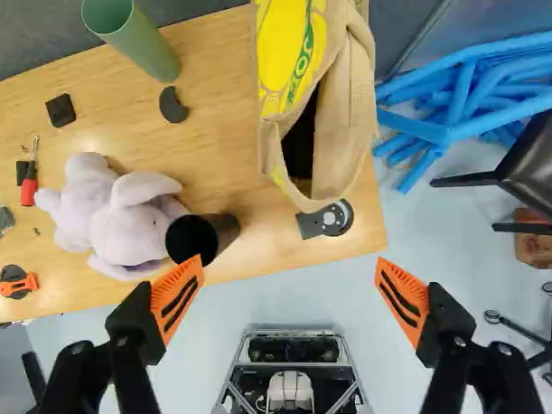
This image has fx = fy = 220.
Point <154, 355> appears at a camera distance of 8.7 cm.
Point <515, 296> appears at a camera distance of 108.8 cm.
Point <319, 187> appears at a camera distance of 23.7 cm.
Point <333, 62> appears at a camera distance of 21.7 cm.
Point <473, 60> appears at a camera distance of 89.5 cm.
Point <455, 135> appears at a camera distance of 73.7 cm.
